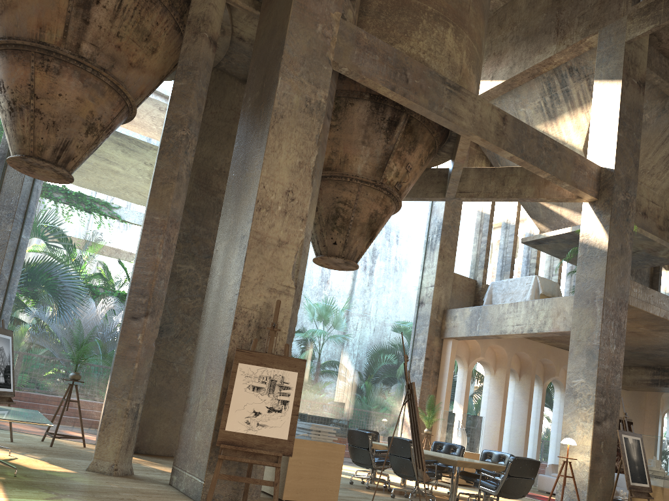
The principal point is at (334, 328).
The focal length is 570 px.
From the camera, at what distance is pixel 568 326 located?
1104cm

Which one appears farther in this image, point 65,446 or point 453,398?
point 453,398

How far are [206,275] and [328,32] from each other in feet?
13.9

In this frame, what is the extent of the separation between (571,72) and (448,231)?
4.35m

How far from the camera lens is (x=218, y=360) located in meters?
5.96

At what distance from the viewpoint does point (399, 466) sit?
328 inches

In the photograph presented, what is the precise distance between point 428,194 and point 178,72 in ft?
19.4

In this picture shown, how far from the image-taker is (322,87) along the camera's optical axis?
653 centimetres

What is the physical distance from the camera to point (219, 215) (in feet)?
31.2

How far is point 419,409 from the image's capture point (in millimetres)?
13653

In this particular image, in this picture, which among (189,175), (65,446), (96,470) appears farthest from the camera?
(65,446)

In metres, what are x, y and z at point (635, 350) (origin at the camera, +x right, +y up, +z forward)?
(7.65, -0.58, 14.61)

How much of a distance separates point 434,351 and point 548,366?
4.08 m

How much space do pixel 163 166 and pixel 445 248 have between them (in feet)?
28.6

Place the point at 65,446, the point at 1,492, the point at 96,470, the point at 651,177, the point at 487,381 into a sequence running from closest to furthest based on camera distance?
1. the point at 1,492
2. the point at 96,470
3. the point at 65,446
4. the point at 651,177
5. the point at 487,381

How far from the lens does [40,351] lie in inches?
1524

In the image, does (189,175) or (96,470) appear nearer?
(96,470)

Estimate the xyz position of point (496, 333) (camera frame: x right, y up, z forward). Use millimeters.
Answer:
(3539, -124, 12566)

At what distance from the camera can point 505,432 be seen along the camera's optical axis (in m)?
53.2

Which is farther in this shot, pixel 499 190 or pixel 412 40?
pixel 499 190

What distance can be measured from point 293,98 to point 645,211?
1134cm

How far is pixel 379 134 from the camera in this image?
918 cm

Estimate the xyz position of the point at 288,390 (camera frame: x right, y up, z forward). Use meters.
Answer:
(-0.44, -0.60, 5.47)
